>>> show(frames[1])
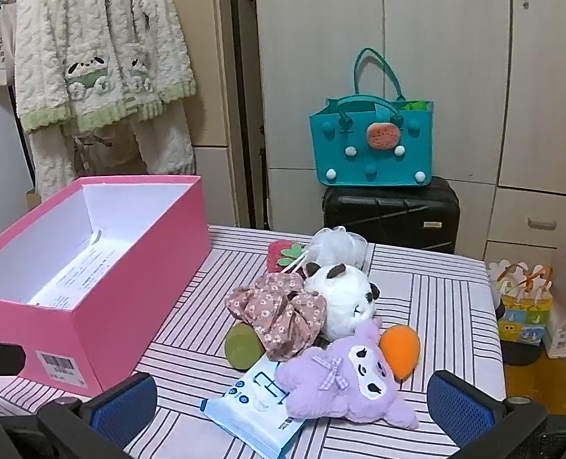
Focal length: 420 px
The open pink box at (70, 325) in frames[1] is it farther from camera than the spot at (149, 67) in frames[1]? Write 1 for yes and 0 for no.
0

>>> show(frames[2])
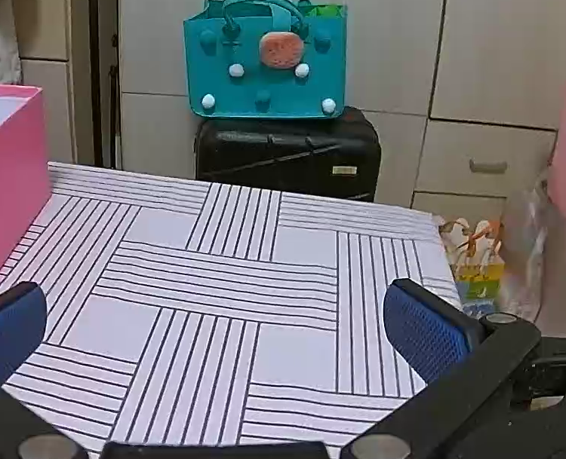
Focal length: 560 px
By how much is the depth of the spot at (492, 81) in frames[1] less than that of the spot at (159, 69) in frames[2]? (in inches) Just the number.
6.1

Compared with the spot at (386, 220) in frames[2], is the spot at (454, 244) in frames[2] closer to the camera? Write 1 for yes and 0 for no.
0

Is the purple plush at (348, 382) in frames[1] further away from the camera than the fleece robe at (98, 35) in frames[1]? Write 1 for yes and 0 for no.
0

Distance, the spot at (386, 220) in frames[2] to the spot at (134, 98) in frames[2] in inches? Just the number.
33.3

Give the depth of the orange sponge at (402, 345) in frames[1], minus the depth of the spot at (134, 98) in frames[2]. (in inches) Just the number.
-33.6

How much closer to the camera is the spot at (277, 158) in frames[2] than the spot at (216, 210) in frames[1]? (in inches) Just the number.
20.9

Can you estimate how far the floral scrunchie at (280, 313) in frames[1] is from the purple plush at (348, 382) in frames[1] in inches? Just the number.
3.4

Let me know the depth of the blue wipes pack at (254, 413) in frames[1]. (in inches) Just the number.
12.2

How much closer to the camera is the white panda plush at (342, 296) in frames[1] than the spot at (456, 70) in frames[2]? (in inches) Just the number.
31.2

